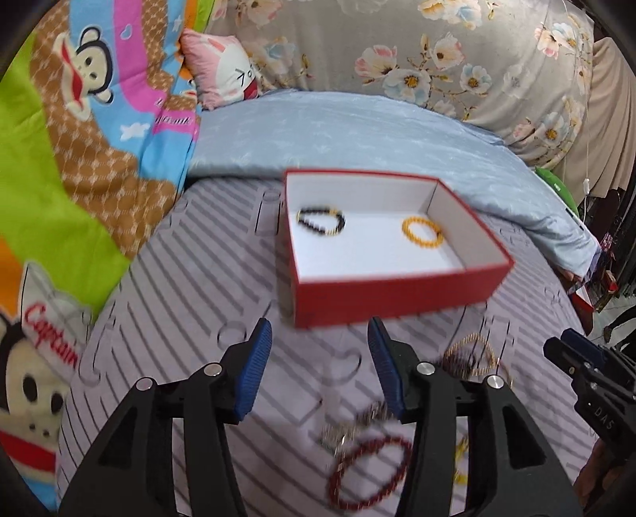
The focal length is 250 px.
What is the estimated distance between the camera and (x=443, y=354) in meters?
0.195

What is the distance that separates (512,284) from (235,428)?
0.369 metres

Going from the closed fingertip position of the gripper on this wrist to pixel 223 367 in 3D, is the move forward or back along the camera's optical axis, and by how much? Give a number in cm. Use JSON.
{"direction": "back", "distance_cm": 5.6}

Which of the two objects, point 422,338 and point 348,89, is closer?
point 422,338

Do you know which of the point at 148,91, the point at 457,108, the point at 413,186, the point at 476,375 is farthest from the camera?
the point at 457,108

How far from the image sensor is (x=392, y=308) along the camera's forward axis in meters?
0.203

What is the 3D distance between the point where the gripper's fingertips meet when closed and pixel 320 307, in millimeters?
53

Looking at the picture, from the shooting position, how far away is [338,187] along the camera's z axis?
313 mm

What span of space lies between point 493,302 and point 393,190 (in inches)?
8.11

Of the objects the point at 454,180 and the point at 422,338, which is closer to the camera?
the point at 422,338

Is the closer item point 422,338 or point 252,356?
point 252,356

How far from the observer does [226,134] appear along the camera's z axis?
0.460 metres

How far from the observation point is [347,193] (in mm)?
322

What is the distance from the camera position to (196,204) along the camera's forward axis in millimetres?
330

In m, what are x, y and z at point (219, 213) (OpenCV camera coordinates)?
(-0.137, -0.063, 0.316)

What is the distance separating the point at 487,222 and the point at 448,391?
429 millimetres

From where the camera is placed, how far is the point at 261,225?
12.00 inches

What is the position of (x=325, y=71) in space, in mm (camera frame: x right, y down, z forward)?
(32, -821, 845)

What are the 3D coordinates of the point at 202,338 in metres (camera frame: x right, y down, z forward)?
(-0.101, 0.069, 0.188)

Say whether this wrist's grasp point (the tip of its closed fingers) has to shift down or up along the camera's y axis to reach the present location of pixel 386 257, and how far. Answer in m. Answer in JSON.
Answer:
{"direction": "up", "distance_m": 0.036}

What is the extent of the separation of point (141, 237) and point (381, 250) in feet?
1.132

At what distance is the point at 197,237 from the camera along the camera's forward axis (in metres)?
0.276

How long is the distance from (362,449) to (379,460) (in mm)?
17

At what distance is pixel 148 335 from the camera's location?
0.178 m

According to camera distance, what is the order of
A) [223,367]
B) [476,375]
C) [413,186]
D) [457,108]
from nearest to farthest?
[223,367] → [476,375] → [413,186] → [457,108]

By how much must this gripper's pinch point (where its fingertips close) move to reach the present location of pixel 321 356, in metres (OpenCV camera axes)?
(0.003, 0.046, 0.060)

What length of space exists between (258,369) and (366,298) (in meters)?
0.110
